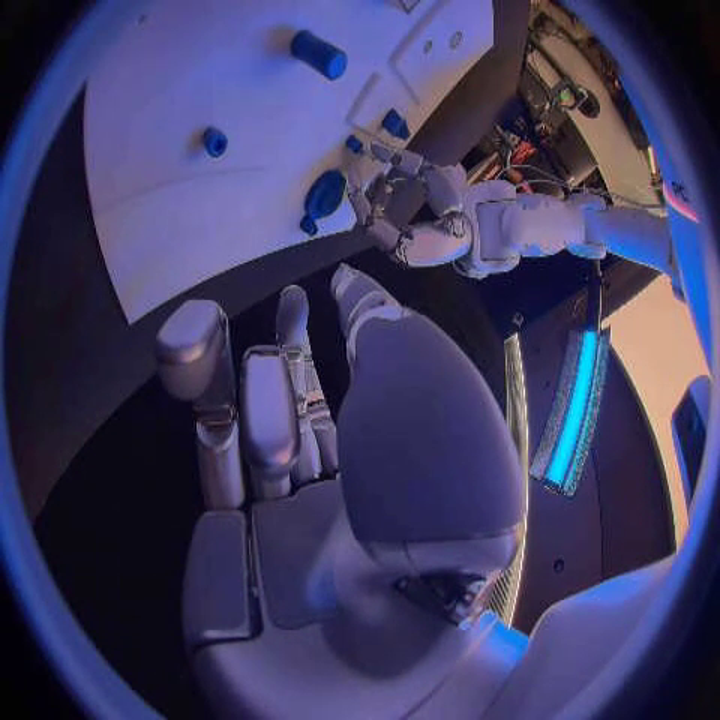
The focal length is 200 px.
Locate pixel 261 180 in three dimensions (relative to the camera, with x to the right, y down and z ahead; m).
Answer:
(-0.087, -0.132, 0.149)

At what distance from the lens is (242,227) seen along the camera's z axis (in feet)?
0.58

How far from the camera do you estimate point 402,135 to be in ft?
0.67

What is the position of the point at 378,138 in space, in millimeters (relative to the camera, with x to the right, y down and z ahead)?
(31, -231, 207)

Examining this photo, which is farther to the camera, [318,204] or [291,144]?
[318,204]

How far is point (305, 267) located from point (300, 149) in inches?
9.52

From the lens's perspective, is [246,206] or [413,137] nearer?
[246,206]

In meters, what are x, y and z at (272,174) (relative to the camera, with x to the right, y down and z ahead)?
(-0.079, -0.139, 0.153)

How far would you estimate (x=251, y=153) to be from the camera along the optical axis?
11.8 cm

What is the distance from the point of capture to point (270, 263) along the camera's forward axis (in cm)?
27.6

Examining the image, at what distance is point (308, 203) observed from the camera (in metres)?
0.22

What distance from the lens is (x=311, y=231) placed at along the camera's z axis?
260mm

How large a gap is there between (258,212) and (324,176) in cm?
8.8

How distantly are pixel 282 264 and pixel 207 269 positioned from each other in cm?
14.4

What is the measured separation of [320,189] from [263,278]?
14.1cm

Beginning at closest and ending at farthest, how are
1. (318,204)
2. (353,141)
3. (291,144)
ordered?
(291,144) < (353,141) < (318,204)

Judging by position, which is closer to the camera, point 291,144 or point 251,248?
point 291,144

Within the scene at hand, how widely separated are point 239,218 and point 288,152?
70 millimetres

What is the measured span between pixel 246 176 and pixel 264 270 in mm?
152

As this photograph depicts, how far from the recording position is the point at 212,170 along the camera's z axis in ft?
0.33

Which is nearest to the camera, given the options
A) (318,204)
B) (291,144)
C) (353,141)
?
(291,144)

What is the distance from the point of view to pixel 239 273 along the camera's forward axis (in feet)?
0.76

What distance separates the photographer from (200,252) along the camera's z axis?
15.2cm
